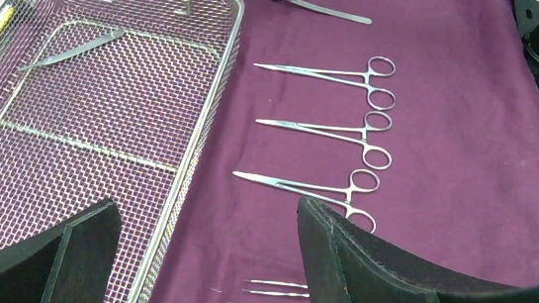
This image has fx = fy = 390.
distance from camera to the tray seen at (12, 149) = 396 millimeters
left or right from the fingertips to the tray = left
